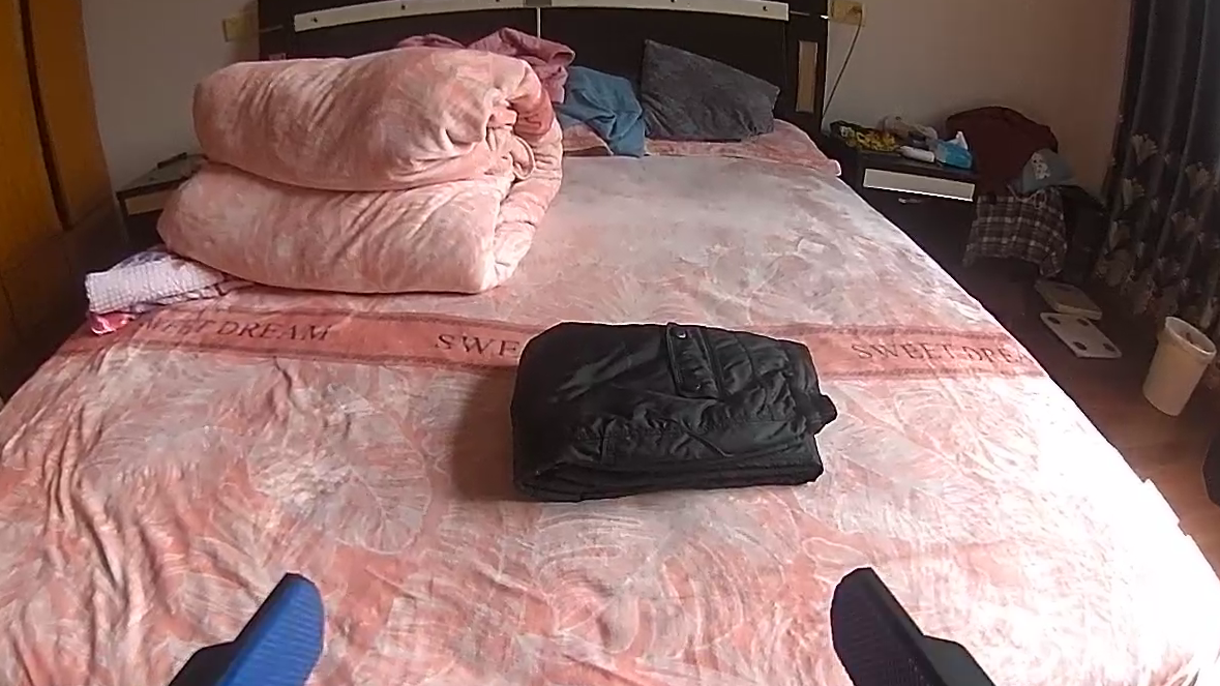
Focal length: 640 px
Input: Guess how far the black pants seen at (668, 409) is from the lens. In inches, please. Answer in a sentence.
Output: In this image, the depth of the black pants seen at (668, 409) is roughly 24.0 in.
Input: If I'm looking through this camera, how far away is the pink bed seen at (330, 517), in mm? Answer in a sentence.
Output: The camera is separated from the pink bed seen at (330, 517) by 590 mm.
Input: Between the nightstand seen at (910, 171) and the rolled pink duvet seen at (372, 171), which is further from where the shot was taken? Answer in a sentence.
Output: In terms of distance to the camera, between the rolled pink duvet seen at (372, 171) and the nightstand seen at (910, 171) the larger belongs to the nightstand.
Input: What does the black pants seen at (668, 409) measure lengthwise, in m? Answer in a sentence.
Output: The real-world length of the black pants seen at (668, 409) comes to approximately 0.337 m.
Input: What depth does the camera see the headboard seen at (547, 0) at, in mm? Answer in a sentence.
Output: The headboard seen at (547, 0) lies at roughly 1771 mm from the camera.
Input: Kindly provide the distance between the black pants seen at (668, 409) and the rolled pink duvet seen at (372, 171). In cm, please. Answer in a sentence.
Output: As the crow flies, the black pants seen at (668, 409) to the rolled pink duvet seen at (372, 171) is 61.0 cm.
